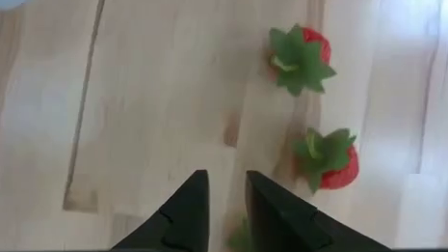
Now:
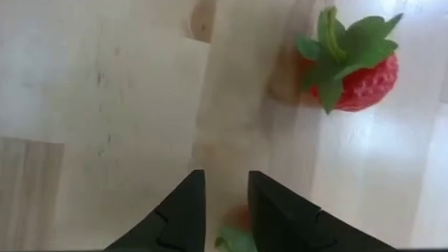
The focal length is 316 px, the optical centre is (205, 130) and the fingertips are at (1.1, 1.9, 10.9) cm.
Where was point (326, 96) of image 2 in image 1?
[312, 180]
